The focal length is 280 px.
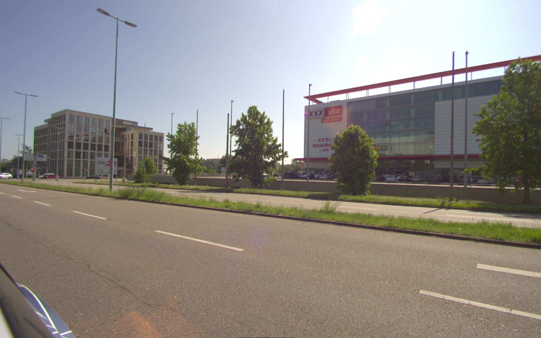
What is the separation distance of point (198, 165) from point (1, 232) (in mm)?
37553

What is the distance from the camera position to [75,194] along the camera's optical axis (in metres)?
20.1

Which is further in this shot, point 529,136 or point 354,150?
point 354,150

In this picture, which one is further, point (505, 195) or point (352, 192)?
point (352, 192)

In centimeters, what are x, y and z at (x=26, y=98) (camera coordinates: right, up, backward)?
(-3330, 937, -3910)

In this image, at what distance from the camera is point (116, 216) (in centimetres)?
981

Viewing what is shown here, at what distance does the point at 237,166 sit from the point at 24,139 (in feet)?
99.6

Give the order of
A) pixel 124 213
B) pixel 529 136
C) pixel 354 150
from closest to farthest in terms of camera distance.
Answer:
pixel 124 213 → pixel 529 136 → pixel 354 150

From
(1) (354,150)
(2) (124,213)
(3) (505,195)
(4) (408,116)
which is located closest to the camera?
(2) (124,213)

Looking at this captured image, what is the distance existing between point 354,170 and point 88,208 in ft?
70.1

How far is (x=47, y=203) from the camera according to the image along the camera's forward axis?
13.9m

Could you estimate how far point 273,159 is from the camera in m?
34.9

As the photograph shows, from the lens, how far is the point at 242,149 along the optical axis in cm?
3426

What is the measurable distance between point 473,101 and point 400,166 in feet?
74.0

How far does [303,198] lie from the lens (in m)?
24.1

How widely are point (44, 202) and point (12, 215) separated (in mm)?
5174

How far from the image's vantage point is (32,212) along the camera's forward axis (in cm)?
1083

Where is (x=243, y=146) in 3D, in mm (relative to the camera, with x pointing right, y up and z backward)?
(-2689, 2498, -33427)

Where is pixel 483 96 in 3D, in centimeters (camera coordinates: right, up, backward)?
(5250, 1675, -6783)

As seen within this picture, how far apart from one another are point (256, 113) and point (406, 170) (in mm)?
48763

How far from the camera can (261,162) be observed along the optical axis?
37000 millimetres

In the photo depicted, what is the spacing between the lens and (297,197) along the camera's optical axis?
24518 millimetres

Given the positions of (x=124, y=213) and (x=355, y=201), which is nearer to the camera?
(x=124, y=213)
